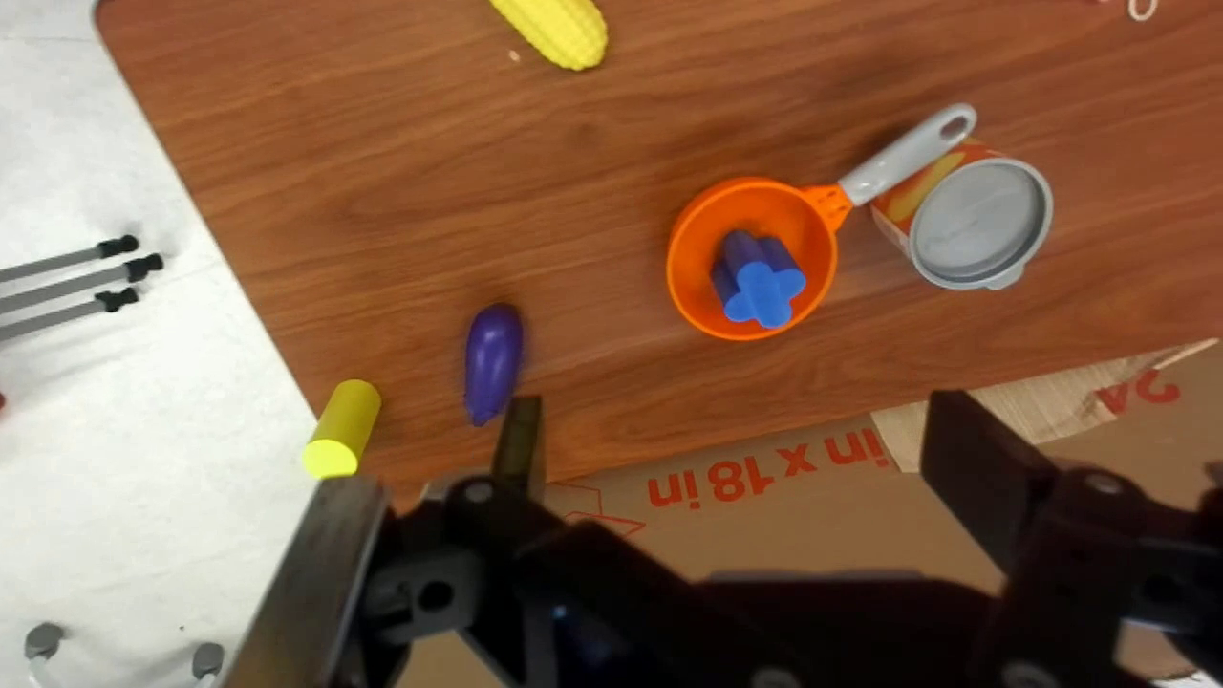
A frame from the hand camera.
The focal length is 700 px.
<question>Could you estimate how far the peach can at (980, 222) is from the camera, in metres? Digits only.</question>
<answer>0.339</answer>
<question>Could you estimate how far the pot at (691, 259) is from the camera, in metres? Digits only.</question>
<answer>0.408</answer>
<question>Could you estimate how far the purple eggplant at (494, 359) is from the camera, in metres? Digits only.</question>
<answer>0.412</answer>
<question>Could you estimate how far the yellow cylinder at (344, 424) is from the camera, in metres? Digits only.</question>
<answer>0.423</answer>
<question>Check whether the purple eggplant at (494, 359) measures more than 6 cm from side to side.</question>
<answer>nope</answer>
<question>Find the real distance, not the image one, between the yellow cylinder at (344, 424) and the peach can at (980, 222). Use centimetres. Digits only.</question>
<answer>36.6</answer>
